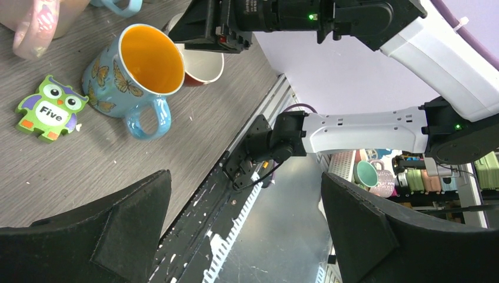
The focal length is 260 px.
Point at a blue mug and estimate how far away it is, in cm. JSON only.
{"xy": [146, 56], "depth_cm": 33.3}
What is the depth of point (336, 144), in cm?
45.2
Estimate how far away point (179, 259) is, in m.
0.40
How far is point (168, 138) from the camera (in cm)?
42.6
